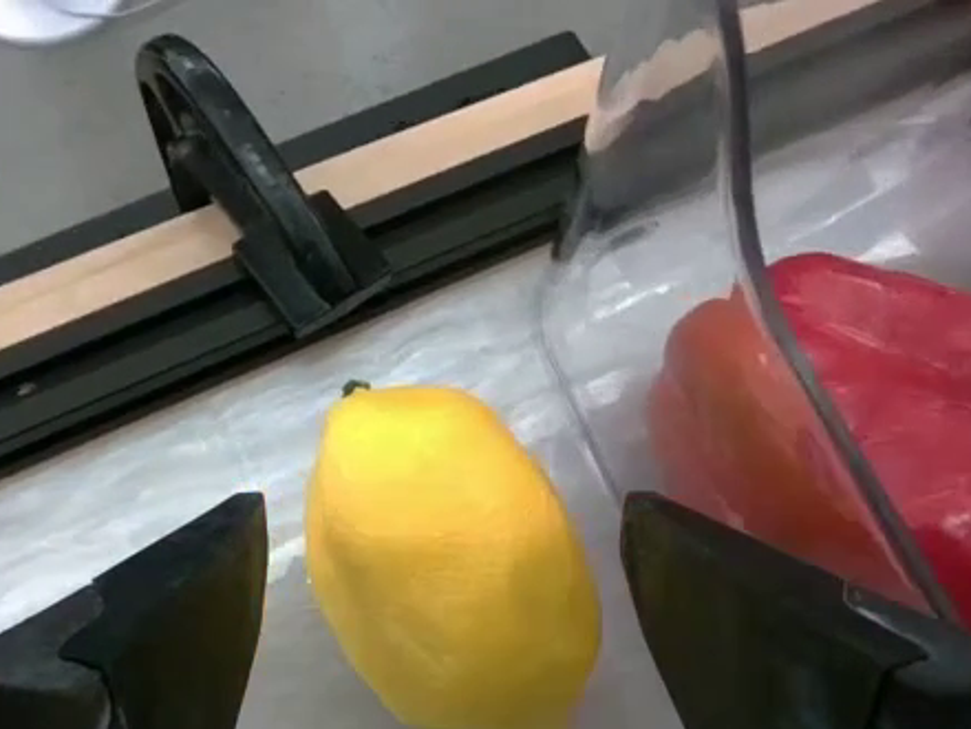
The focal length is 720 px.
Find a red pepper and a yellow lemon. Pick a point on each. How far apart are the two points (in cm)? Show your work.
Red pepper: at (903, 420), depth ≈ 10.9 cm
Yellow lemon: at (453, 562), depth ≈ 10.9 cm
Offset across the image ≈ 7.3 cm
Depth offset = 10.9 − 10.9 = 0.0 cm
Straight-line distance = √(offset across the image² + depth offset²) = √(7.3² + 0.0²) = 7.3 cm
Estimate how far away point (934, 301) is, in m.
0.116
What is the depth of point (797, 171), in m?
0.190
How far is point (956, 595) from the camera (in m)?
0.099
